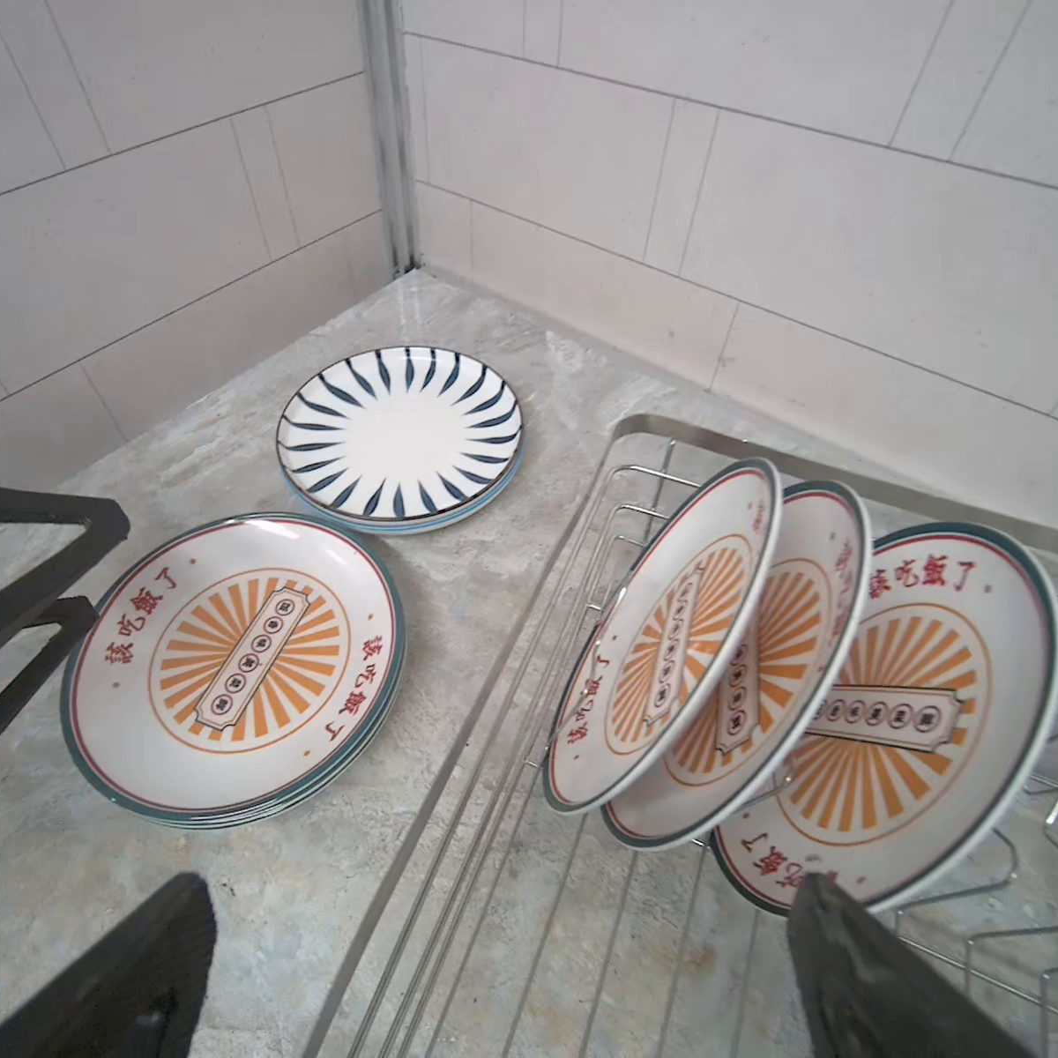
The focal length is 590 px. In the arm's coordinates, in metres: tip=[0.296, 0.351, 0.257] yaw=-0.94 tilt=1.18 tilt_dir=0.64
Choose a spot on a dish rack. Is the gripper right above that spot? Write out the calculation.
Dish rack: pixel (536, 938)
Where the gripper would land: (491, 1046)
Gap right in the picture ≈ 0.023 m
Gap up in the picture ≈ 0.040 m
Picture right, in the arm's axes = (cos(yaw), sin(yaw)) = (cos(-0.94), sin(-0.94)) = (0.590, -0.808)
Picture up, in the arm's axes = (-sin(yaw), cos(yaw)) = (0.808, 0.590)
Move = gap right × picture right + gap up × picture up = 0.023 × (0.590, -0.808) + 0.040 × (0.808, 0.590) = (0.046, 0.005) m
New position = tip + move = (0.296, 0.351) + (0.046, 0.005) = (0.342, 0.356) m
Length of the move = √(0.046² + 0.005²) = 0.046 m
Lined up (within 0.02 m)? 0.046 ≥ 0.02, so no
